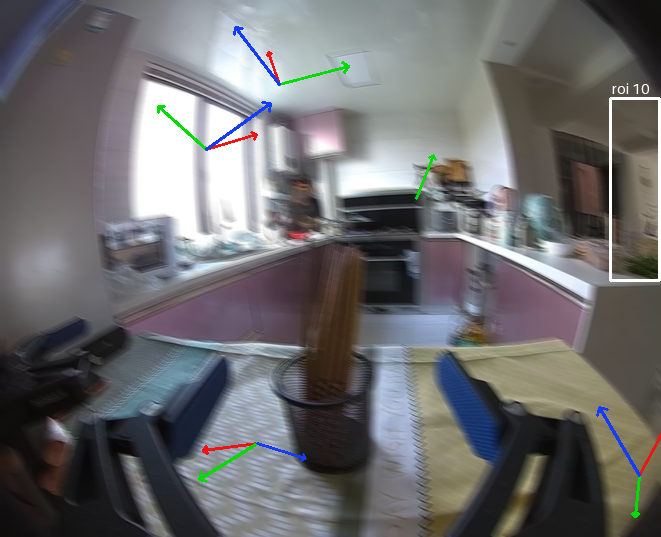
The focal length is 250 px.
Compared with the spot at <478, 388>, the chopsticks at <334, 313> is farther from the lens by 0.6ft.
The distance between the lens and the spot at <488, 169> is 5.7ft.
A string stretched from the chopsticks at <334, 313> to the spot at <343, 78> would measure 7.9ft.
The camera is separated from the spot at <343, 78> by 5.6ft.
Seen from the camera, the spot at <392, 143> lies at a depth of 8.3ft.
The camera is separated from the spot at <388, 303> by 8.2ft.
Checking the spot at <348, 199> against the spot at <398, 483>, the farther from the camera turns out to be the spot at <348, 199>.
